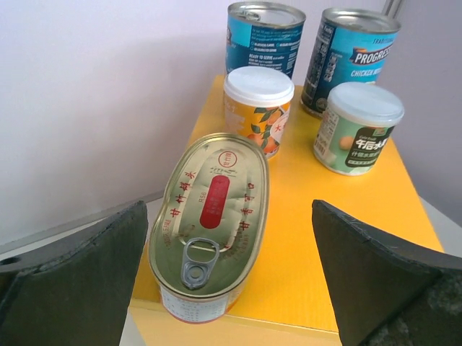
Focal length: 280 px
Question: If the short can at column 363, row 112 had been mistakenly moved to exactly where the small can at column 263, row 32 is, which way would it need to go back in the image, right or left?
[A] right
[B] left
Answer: A

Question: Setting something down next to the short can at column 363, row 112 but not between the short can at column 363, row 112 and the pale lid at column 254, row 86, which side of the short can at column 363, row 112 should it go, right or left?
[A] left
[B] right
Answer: B

